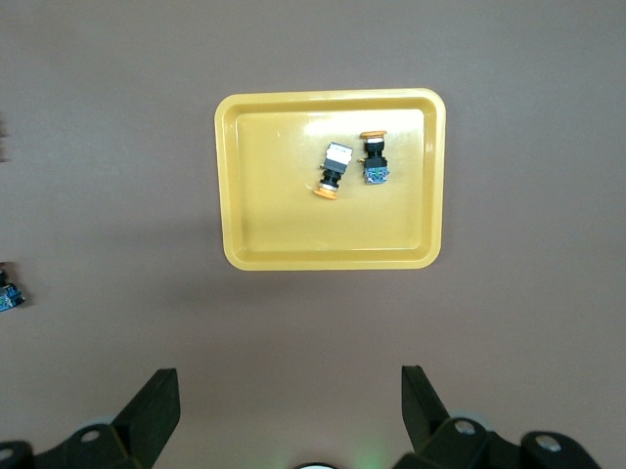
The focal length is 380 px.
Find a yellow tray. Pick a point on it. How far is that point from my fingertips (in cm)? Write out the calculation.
Where the fingertips would meet: pixel (290, 373), depth: about 16.4 cm
Yellow tray: pixel (275, 137), depth: about 57.5 cm
Ahead = object depth - fingertip depth = 57.5 - 16.4 = 41.1 cm
Right of the fingertips: about -5.0 cm
Down from the fingertips: about -21.0 cm
Distance = sqrt(ahead^2 + right^2 + down^2) = sqrt(41.1^2 + (-5.0)^2 + (-21.0)^2) = 46.4 cm
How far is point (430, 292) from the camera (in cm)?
61.0
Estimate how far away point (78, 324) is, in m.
0.658
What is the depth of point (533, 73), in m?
0.536
